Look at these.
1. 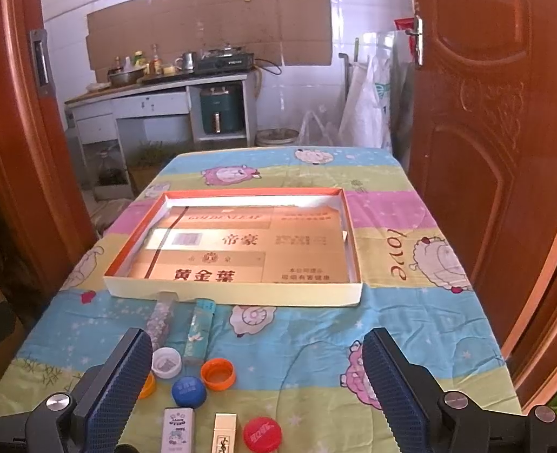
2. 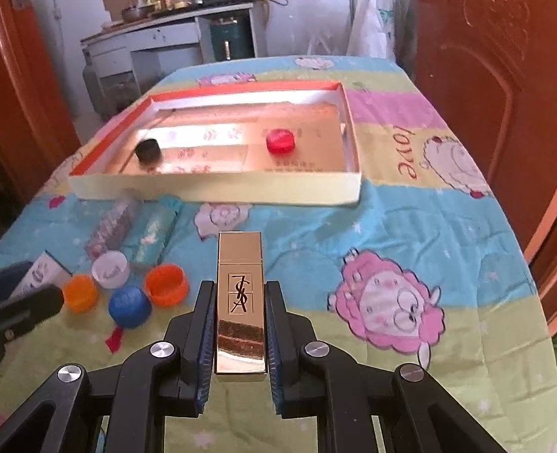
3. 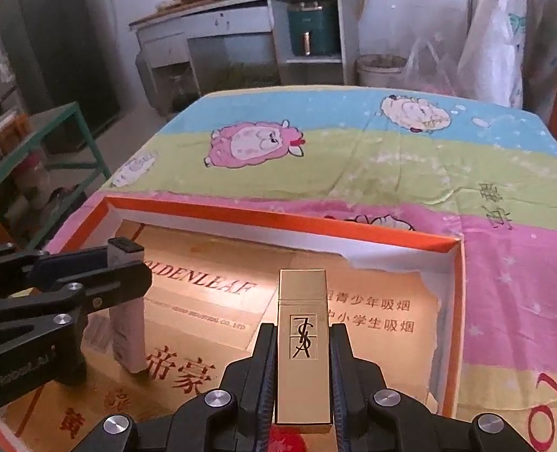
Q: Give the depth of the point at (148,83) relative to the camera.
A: about 2.026 m
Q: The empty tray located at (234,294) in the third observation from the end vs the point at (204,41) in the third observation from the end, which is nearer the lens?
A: the empty tray located at (234,294) in the third observation from the end
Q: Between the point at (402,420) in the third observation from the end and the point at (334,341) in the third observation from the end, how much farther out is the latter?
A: about 0.230 m
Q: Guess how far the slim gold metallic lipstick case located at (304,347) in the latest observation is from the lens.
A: about 0.105 m
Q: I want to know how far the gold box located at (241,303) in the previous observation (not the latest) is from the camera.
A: about 0.108 m
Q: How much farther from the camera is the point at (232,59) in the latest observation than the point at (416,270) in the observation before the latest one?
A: 1.646 m
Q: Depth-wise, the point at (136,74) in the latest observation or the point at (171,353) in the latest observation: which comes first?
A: the point at (171,353) in the latest observation
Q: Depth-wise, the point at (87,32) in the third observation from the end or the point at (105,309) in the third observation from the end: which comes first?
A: the point at (105,309) in the third observation from the end
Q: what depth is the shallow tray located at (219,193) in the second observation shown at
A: about 0.262 m
